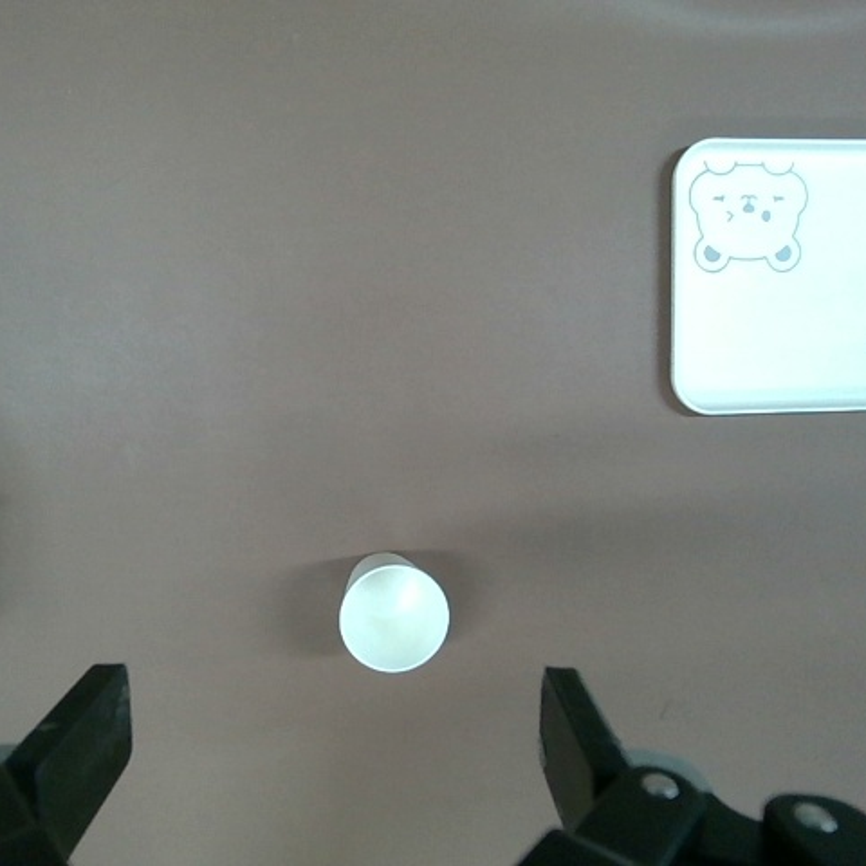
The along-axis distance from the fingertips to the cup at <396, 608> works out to 31.3 cm.
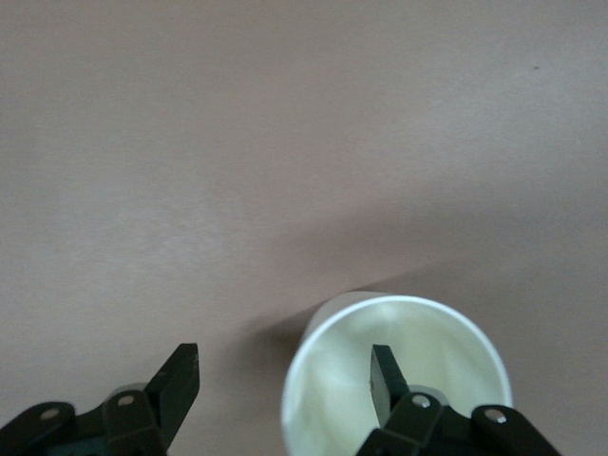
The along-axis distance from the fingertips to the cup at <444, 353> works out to 2.0 cm.
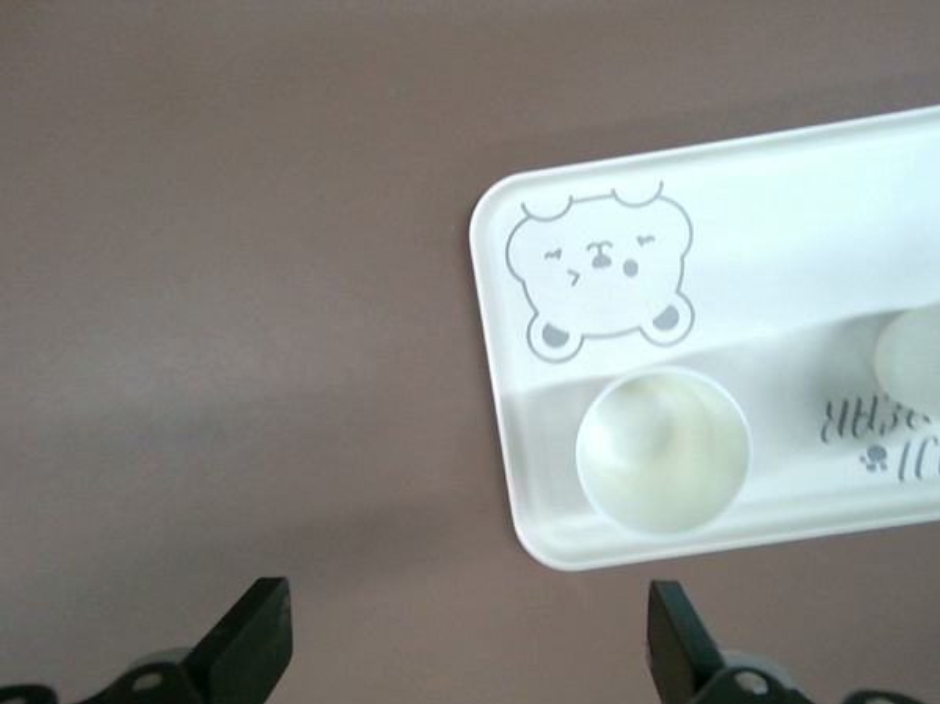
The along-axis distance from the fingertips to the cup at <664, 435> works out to 18.3 cm.
